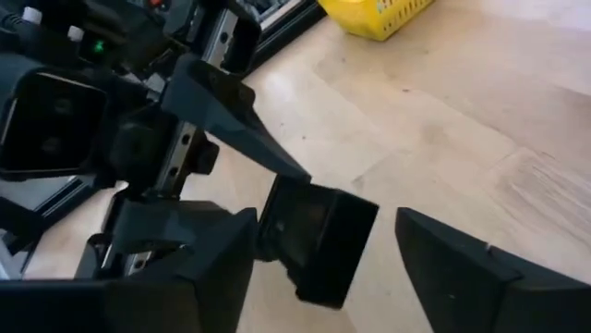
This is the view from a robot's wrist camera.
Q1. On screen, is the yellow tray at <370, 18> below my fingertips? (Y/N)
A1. N

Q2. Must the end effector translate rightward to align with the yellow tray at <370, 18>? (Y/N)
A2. Y

